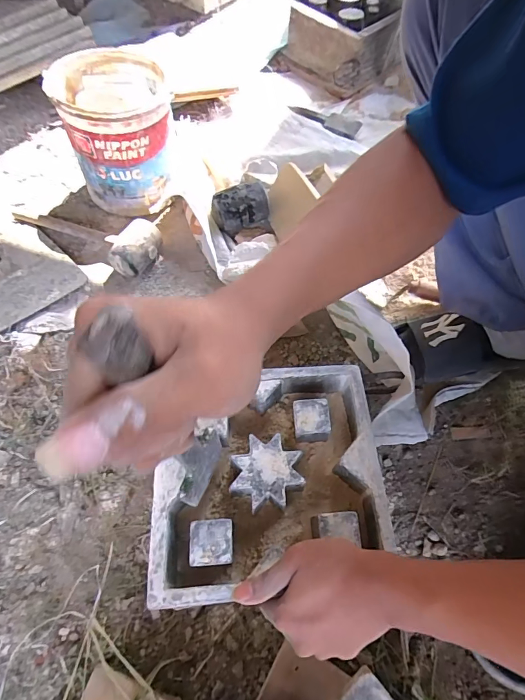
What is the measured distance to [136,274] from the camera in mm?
670

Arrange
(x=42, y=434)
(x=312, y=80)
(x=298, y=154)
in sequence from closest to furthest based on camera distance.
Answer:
(x=42, y=434), (x=298, y=154), (x=312, y=80)

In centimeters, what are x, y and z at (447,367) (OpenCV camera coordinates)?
(27.6, 2.8, 57.5)

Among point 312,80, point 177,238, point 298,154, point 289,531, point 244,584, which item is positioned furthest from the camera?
point 312,80

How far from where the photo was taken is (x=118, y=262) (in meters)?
0.650

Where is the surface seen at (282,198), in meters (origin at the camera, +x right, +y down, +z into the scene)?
(0.040, -0.279, 0.748)

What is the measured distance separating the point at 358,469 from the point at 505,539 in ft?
0.847

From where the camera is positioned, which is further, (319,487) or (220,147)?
(220,147)

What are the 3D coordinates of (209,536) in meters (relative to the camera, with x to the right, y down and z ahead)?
(-0.047, 0.174, 0.366)

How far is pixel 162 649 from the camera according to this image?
0.433 m

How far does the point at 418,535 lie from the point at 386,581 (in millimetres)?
230

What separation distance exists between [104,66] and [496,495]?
0.883 m

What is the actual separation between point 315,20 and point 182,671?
124.4 cm

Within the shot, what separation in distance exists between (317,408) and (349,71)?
906 mm

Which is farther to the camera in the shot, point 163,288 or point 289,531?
point 163,288

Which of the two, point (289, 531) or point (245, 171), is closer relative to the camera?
point (289, 531)

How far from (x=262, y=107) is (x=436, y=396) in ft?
2.482

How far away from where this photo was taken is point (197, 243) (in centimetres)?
72.5

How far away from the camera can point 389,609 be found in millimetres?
299

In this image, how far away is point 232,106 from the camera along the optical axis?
89.9 cm

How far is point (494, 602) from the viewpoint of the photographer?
0.777ft

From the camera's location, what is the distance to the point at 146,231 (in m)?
0.671

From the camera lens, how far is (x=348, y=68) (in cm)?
95.2
